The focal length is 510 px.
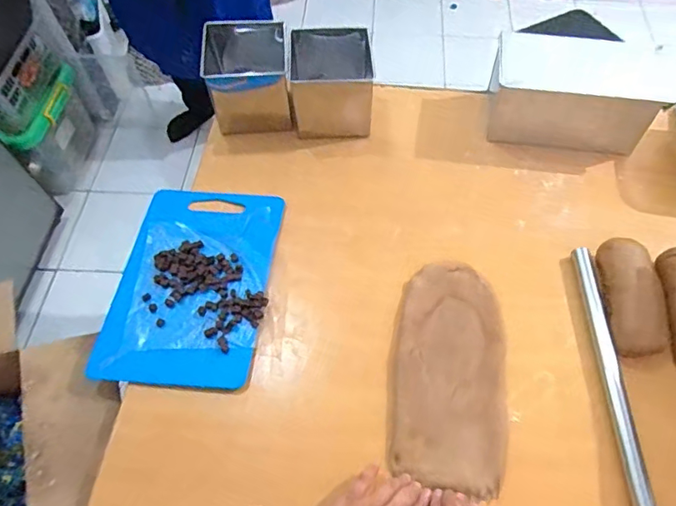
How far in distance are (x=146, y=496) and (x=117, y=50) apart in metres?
1.845

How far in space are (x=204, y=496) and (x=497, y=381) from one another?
357 millimetres

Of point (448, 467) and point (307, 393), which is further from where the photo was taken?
point (307, 393)

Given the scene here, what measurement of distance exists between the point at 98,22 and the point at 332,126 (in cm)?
149.1

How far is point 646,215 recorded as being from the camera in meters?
0.732

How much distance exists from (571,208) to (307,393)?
1.559ft

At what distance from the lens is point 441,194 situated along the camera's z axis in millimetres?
773

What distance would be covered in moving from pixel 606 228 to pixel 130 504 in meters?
0.710

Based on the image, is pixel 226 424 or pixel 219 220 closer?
pixel 226 424

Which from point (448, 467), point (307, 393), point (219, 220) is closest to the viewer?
point (448, 467)

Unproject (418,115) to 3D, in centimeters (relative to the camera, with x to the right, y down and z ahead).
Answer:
(13.9, -23.6, 86.1)

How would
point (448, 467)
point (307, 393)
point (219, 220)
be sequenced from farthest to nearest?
point (219, 220) → point (307, 393) → point (448, 467)

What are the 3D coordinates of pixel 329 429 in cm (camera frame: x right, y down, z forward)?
(-0.9, 21.4, 62.0)

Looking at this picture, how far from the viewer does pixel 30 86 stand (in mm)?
1551

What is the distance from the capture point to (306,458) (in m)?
0.603

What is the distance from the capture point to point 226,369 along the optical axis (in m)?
0.634

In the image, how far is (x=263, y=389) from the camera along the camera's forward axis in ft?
2.052

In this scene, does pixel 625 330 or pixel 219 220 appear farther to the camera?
pixel 219 220

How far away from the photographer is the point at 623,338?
0.602 metres

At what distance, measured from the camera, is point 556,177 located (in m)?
0.772

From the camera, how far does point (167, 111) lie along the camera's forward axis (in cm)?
182.8

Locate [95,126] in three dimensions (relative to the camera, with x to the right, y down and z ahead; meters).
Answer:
(-0.783, -0.412, 1.716)

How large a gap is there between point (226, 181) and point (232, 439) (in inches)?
15.34
